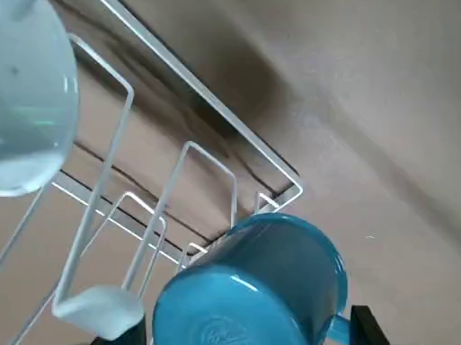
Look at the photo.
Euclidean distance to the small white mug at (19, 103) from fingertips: 4.5 inches
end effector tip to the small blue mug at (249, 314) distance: 1.3 inches
